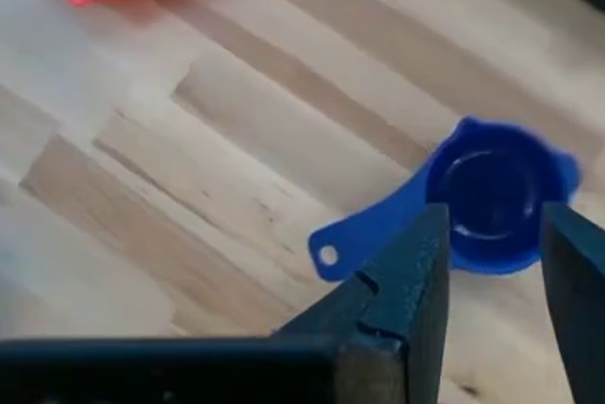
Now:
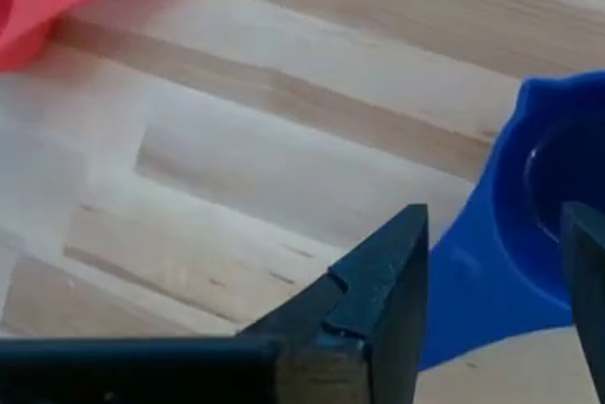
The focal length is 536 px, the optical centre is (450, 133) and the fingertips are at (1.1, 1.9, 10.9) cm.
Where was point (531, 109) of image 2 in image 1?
[462, 136]
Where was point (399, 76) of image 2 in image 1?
[382, 90]
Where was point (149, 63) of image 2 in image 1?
[205, 27]
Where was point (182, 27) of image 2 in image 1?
[238, 9]
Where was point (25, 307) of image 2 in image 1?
[46, 174]
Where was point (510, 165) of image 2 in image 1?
[438, 167]
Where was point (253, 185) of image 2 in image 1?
[258, 134]
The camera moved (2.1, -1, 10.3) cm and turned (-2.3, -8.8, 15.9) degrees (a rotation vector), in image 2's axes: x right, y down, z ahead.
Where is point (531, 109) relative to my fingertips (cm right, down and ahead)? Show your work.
Same point in image 1: (462, 136)
Lens distortion: small, but the parallax is too slight for a reliable depth
Estimated depth ≈ 16.6 cm
Right of the camera = (x − centre x) × depth ÷ focal length = (531 − 450) × 16.6 ÷ 536 = 2.5 cm
Down from the camera = (y − centre y) × depth ÷ focal length = (109 − 133) × 16.6 ÷ 536 = -0.7 cm
Offset = (right, down, depth) − fingertips = (2.5, -0.7, 16.6) − (1.1, 1.9, 10.9) = (1.4, -2.6, 5.7) cm
If I closed now, would that point be between the fingertips? no
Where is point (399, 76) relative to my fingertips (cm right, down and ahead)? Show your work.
Same point in image 1: (382, 90)
Lens distortion: small
With the camera's turn undone = (382, 90) rotated by (2.3, 8.8, -15.9) degrees = (451, 78)
Disparity in x = 451 − 399 = 52 px
Pixels from centre = 451 − 450 = 1 px
Depth = (focal length × move right − pixels from centre × move ahead) ÷ disparity = (536 × 2.1 − 1 × 10.3) ÷ 52 = (1125.6 − 10.3) ÷ 52 = 1115.3 ÷ 52 = 21.4 cm
Right of the camera = (x − centre x) × depth ÷ focal length = (399 − 450) × 21.4 ÷ 536 = -2.0 cm
Down from the camera = (y − centre y) × depth ÷ focal length = (76 − 133) × 21.4 ÷ 536 = -2.3 cm
Offset = (right, down, depth) − fingertips = (-2.0, -2.3, 21.4) − (1.1, 1.9, 10.9) = (-3.1, -4.2, 10.5) cm
If I closed now, would that point be between the fingertips? no
